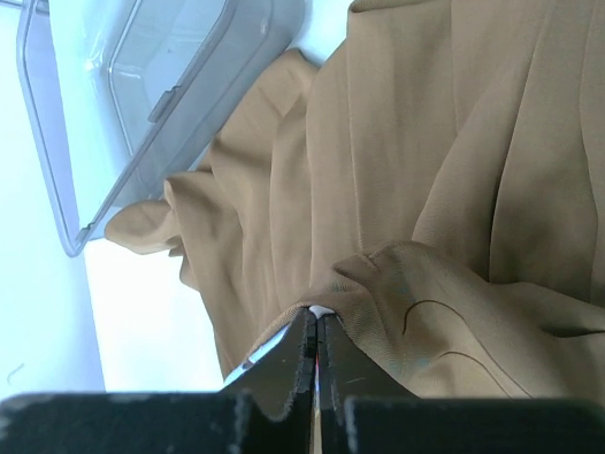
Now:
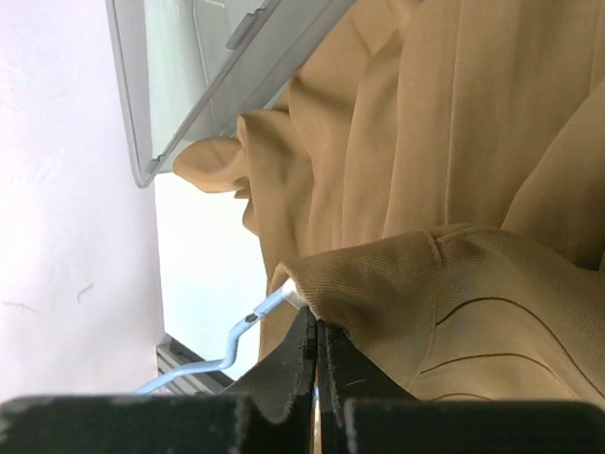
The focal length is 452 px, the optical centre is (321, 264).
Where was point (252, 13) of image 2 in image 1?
[169, 90]
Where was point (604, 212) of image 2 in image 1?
[482, 231]
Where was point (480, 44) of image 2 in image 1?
[367, 105]
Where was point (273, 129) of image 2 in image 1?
[198, 189]
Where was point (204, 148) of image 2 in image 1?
[134, 213]
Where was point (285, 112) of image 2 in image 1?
[209, 172]
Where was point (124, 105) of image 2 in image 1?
[48, 178]
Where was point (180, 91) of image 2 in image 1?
[103, 160]
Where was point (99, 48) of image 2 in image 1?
[15, 125]
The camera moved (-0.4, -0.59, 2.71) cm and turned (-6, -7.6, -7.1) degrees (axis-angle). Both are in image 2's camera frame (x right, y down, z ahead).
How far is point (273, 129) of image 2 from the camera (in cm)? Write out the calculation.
Same point in image 1: (198, 189)
Lens distortion: small
Without the rotation = (198, 189) rotated by (6, 7.6, 7.1) degrees = (271, 131)
Disparity in x = 271 - 273 = -2 px, too small to triangulate
Estimated depth ≈ 37.9 cm
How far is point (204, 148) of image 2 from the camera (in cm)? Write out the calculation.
Same point in image 1: (134, 213)
Lens distortion: small
Without the rotation = (134, 213) rotated by (6, 7.6, 7.1) degrees = (208, 149)
Disparity in x = 208 - 204 = 4 px, too small to triangulate
Estimated depth ≈ 42.7 cm
